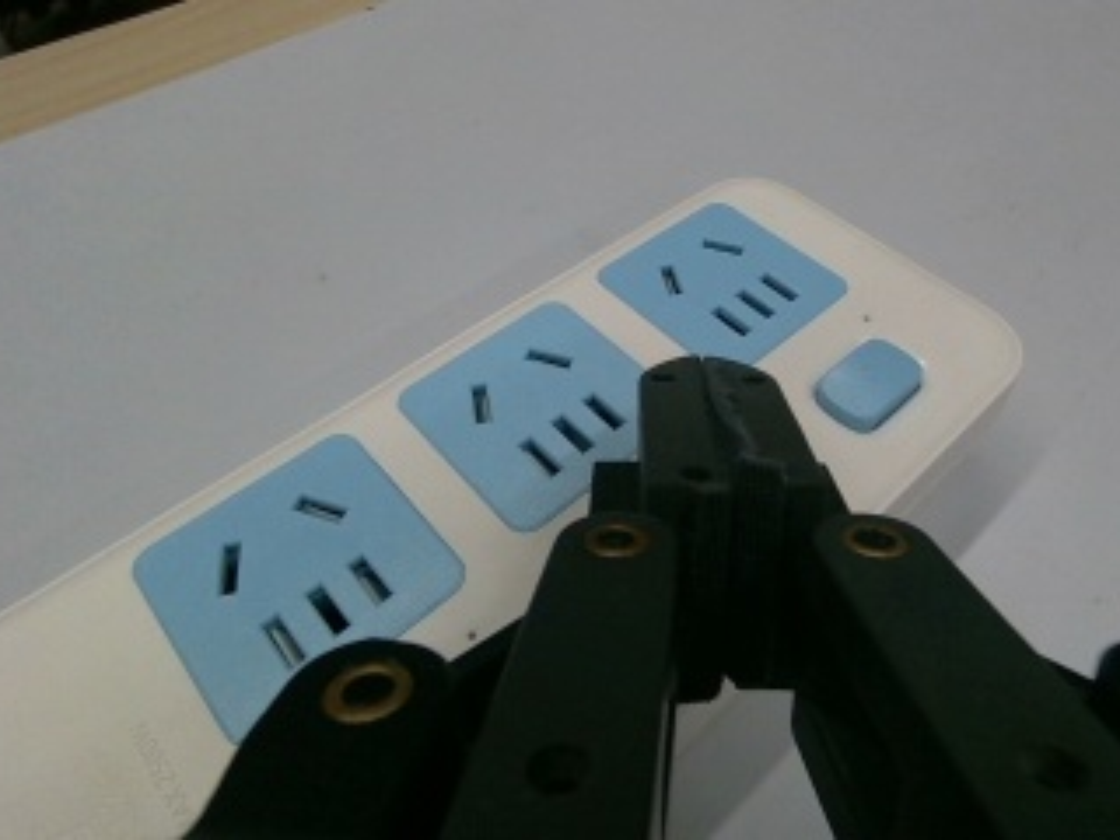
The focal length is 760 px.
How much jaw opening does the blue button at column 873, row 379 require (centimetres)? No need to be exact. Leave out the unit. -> 1
